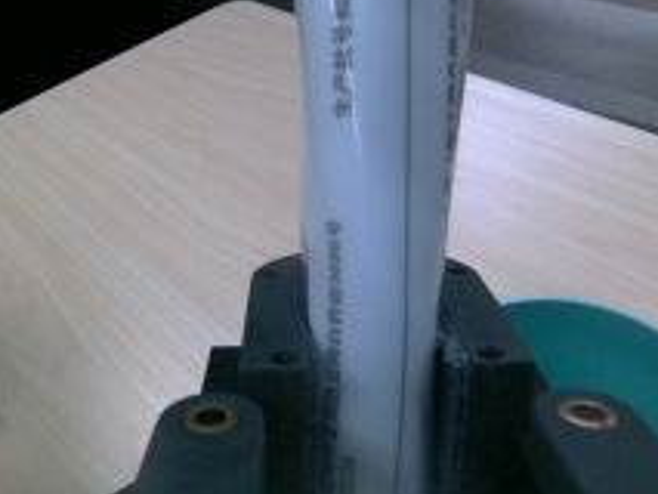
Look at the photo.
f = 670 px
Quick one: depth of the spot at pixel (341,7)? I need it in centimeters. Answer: 7.1
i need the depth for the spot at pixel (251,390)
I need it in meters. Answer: 0.075
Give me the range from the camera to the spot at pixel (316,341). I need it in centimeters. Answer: 8.2
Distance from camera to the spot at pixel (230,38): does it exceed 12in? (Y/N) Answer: Y
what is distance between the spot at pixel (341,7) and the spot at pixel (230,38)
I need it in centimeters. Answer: 57.1
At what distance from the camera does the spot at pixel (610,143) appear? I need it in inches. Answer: 17.2
